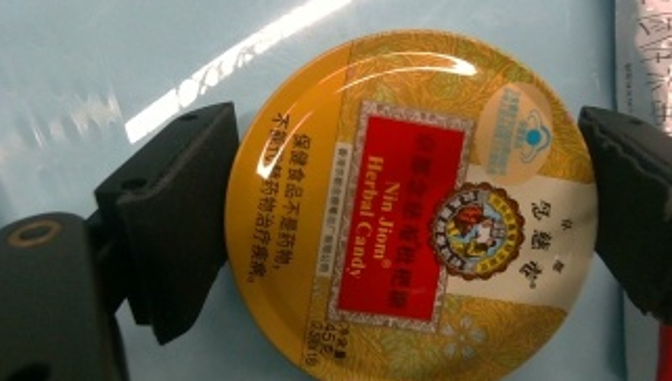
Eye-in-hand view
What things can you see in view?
I can see a round yellow tin, two black gripper fingers, a pale blue surface and part of a silvery printed item at the right edge.

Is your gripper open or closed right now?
It is open, with its fingers spread apart on either side of a round tin.

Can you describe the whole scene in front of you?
A round yellow tin with a red label reading "Nin Jiom Herbal Candy" sits between my two black gripper fingers, above a shiny pale blue surface. At the right edge, part of a silvery item with printed characters is visible, with a bit of red lower down.

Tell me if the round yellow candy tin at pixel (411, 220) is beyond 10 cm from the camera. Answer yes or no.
no

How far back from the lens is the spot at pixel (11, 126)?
10.7 cm

